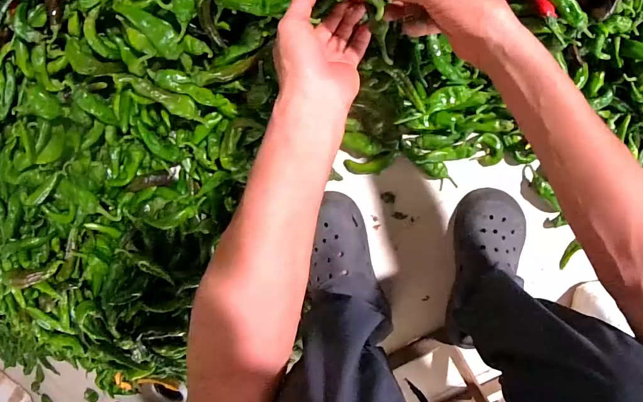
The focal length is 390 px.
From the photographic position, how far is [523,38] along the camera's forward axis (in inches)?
9.54

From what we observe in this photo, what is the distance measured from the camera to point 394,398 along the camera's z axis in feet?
0.910

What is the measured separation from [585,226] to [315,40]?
28.0 cm

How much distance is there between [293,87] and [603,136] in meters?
0.249

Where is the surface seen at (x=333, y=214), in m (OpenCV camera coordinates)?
(0.016, 0.019, 0.531)

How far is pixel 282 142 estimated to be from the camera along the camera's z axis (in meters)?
0.301

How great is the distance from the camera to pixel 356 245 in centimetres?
54.0

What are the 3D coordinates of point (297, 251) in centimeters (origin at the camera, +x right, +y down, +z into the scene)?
(-2.0, 3.9, 30.2)

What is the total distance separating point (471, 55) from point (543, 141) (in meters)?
0.093

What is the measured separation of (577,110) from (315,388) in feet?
0.931

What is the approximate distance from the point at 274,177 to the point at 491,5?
0.212 metres

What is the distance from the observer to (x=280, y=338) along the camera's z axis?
29.3 cm

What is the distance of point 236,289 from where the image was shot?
0.276m

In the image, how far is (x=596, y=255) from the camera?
26.2 cm

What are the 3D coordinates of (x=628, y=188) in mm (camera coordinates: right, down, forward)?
(224, -9, 220)

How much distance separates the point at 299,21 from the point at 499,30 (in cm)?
16.7

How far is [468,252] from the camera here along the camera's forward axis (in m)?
0.542

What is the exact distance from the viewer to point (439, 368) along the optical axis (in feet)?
2.206
